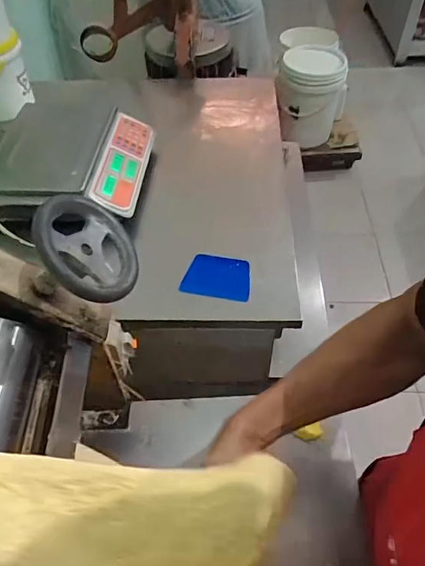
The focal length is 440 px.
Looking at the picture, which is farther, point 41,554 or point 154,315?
point 154,315

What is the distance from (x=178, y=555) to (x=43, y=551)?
114 mm

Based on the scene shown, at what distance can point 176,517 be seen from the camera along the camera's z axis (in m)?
0.38

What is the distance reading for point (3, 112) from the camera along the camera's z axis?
123.6cm

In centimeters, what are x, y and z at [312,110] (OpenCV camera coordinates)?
(47.9, -82.8, 209.0)

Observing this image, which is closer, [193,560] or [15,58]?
[193,560]

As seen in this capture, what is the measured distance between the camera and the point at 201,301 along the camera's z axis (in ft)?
2.70

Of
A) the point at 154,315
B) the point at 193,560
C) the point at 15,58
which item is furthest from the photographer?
the point at 15,58

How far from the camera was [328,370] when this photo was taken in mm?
494

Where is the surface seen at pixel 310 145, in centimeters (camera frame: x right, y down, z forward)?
(50.3, -70.5, 223.0)

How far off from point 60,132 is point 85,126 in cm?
6.4

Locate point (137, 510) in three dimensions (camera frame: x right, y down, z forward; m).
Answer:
(-0.066, 0.200, 0.387)

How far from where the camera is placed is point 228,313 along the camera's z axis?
31.64 inches

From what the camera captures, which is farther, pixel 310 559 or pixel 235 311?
pixel 235 311

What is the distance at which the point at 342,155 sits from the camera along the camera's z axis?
2.30 meters

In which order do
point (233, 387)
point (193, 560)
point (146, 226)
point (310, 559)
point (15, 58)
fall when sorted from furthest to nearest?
point (146, 226) > point (15, 58) > point (233, 387) > point (310, 559) > point (193, 560)

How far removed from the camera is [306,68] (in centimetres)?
203.2

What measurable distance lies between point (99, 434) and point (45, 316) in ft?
1.02

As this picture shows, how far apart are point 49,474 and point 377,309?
15.15 inches

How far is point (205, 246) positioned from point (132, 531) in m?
1.85

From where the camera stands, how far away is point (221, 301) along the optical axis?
0.82 m

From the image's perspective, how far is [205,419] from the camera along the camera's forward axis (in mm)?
740

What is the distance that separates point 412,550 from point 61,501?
289 millimetres
